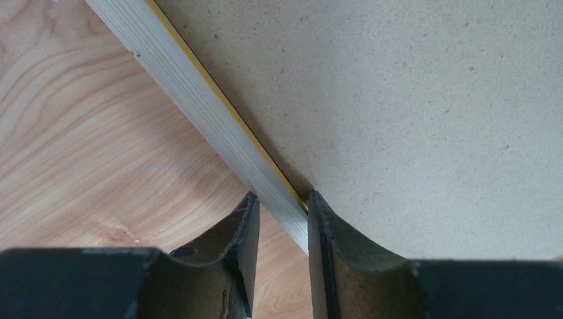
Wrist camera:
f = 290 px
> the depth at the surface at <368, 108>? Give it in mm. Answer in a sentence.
In camera coordinates, the surface at <368, 108> has a depth of 136 millimetres.
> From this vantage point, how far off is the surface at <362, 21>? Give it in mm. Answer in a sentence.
The distance between the lens and the surface at <362, 21> is 113 millimetres.
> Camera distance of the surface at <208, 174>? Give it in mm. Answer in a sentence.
The estimated depth of the surface at <208, 174> from the camera is 146 millimetres.
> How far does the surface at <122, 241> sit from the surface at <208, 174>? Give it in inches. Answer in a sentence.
The estimated distance from the surface at <122, 241> to the surface at <208, 174> is 2.7 inches.
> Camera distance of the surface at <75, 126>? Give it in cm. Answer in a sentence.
From the viewpoint of this photo, the surface at <75, 126> is 12.1 centimetres away.
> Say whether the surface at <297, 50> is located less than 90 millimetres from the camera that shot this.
no
